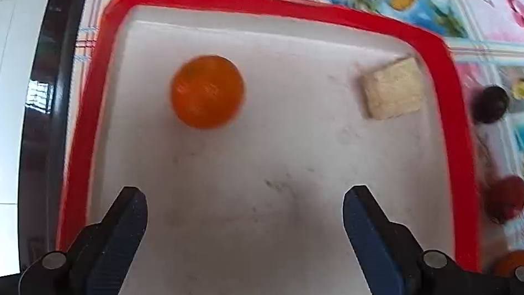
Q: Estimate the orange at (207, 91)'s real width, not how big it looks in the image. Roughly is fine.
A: about 34 mm
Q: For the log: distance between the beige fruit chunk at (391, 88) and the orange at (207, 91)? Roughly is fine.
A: about 95 mm
